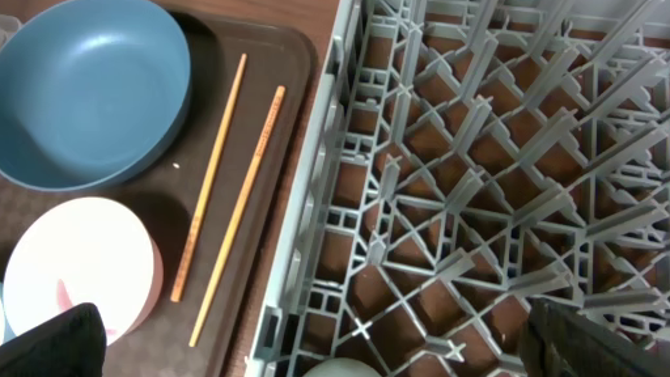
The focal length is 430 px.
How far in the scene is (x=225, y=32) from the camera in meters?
0.42

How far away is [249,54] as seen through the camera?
0.41 m

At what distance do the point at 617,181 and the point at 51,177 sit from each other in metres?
0.48

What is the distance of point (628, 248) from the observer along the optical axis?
1.110 ft

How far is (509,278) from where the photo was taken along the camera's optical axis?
33.3cm

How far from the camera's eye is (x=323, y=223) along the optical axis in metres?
0.34

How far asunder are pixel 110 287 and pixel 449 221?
0.29 metres

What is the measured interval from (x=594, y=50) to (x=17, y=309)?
516 millimetres

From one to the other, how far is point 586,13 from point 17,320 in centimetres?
53.7

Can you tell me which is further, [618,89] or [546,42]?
[546,42]

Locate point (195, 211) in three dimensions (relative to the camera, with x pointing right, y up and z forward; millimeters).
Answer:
(-121, -20, 361)

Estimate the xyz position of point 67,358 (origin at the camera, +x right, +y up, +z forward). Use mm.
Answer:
(-52, -33, 78)

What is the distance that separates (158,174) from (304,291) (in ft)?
0.57

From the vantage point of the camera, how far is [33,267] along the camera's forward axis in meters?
0.32

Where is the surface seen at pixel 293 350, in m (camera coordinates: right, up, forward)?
(-0.032, -0.122, 0.319)

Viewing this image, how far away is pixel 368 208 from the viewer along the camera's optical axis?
0.35m

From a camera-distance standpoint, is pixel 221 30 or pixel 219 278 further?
pixel 221 30

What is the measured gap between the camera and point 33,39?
1.252 ft

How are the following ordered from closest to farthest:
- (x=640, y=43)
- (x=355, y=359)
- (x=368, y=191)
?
(x=355, y=359) → (x=368, y=191) → (x=640, y=43)

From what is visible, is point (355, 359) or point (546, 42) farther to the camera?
point (546, 42)

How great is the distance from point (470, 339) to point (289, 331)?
135mm

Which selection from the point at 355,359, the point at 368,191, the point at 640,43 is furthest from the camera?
the point at 640,43

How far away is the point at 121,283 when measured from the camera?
1.139 ft
